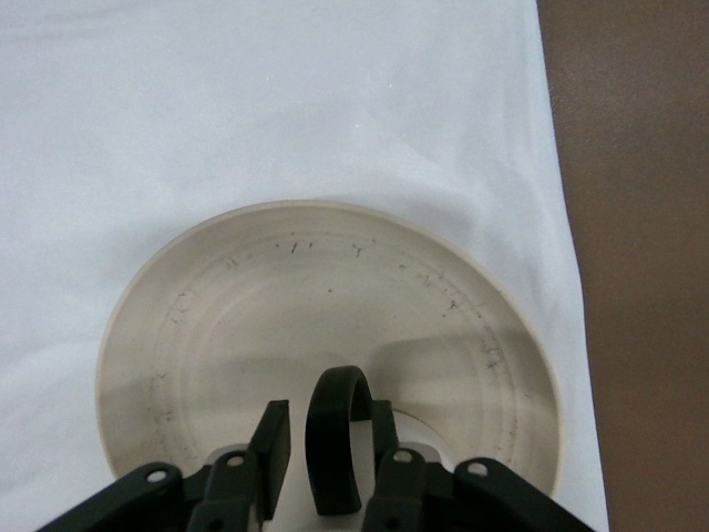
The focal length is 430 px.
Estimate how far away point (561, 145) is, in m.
0.191
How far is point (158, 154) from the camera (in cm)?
21.5
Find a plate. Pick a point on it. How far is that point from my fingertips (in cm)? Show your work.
Where the fingertips would meet: pixel (329, 423), depth ≈ 16.4 cm
Plate: pixel (271, 294), depth ≈ 21.5 cm
Forward = object depth − fingertip depth = 21.5 − 16.4 = 5.1 cm
Right of the fingertips ≈ -3.2 cm
Down from the fingertips ≈ -4.6 cm
Distance = √(forward² + right² + down²) = √(5.1² + (-3.2)² + (-4.6)²) = 7.6 cm
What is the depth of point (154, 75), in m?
0.208
